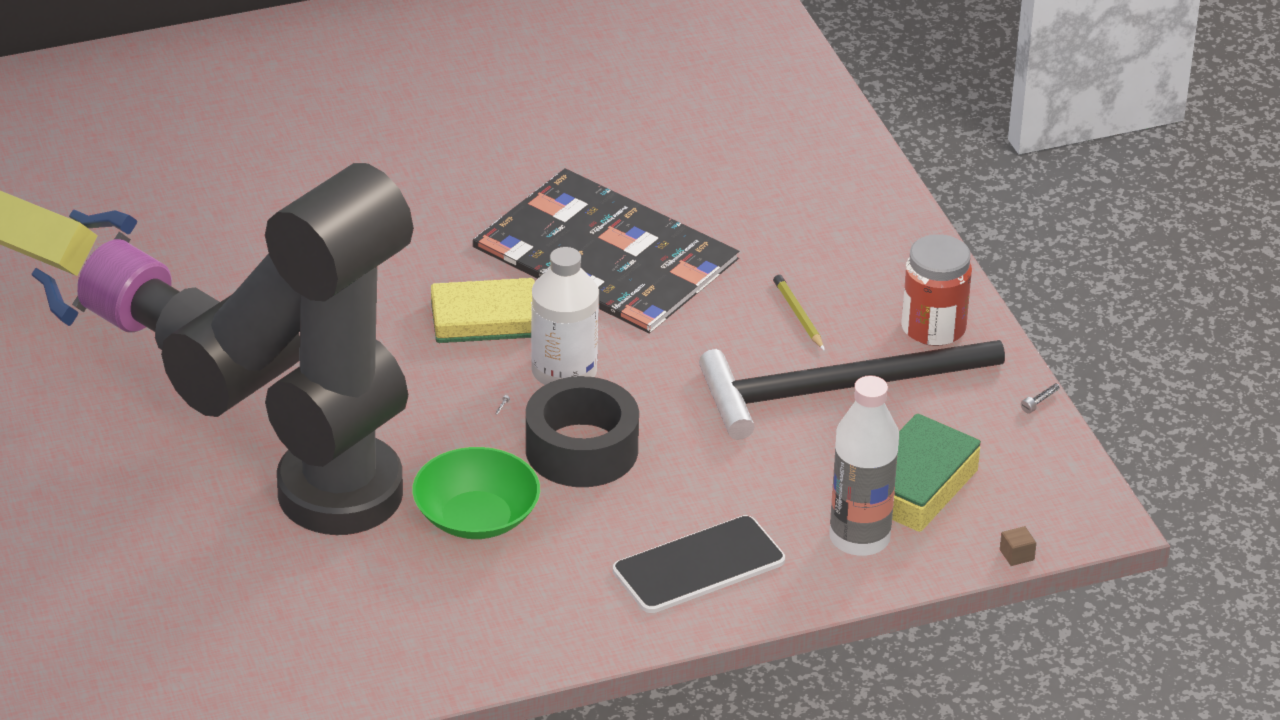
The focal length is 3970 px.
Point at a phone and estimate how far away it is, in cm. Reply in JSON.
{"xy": [698, 564], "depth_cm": 376.3}
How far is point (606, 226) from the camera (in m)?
4.16
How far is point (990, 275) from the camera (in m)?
5.42
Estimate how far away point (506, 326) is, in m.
4.02
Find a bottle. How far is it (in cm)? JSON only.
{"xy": [864, 472], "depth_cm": 372.2}
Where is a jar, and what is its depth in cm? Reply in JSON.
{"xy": [937, 290], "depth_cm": 398.0}
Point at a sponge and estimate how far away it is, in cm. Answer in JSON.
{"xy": [930, 469], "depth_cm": 382.9}
